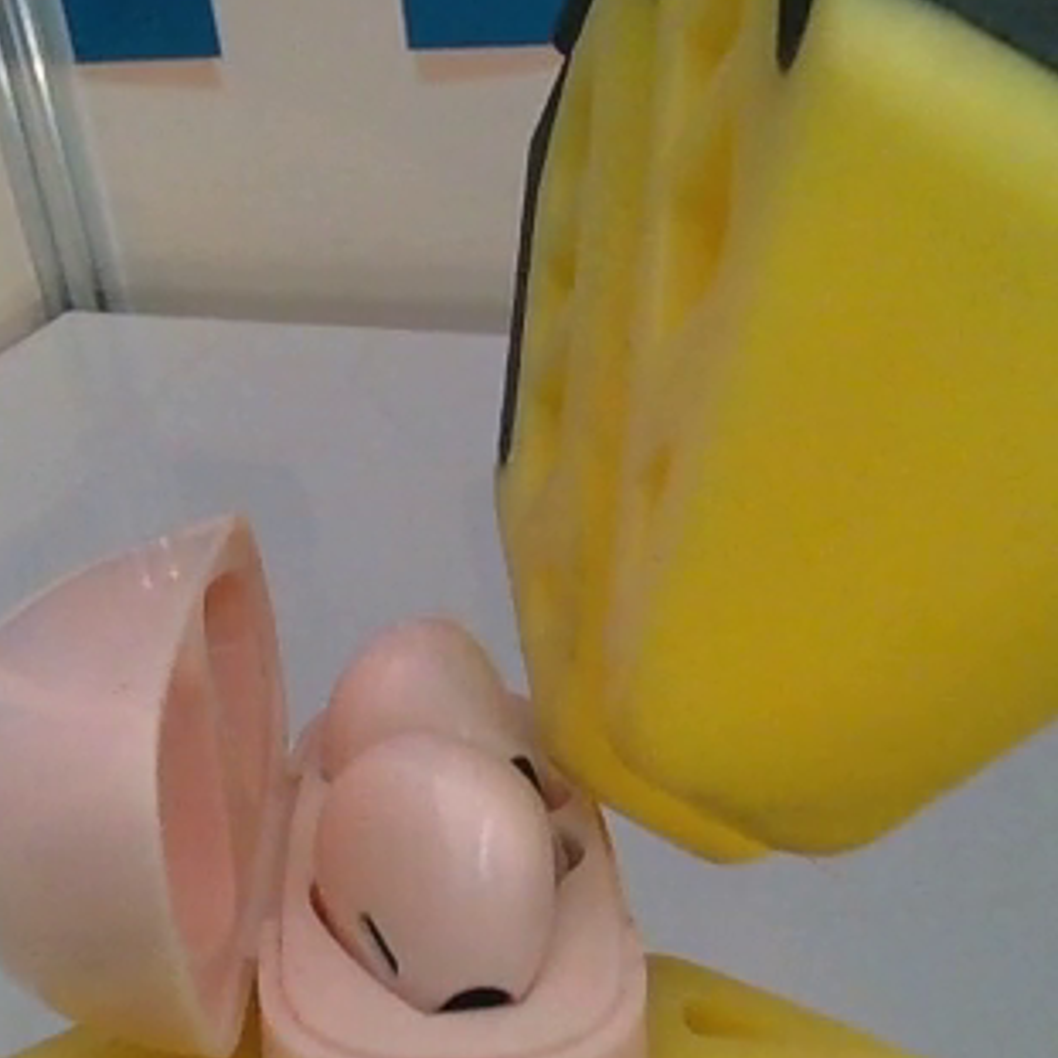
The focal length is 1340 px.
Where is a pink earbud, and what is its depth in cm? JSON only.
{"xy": [433, 875], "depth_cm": 6.7}
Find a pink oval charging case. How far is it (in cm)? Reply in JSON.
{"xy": [124, 807], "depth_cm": 6.2}
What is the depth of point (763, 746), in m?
0.07
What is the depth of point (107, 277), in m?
0.81
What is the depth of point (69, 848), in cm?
6.2
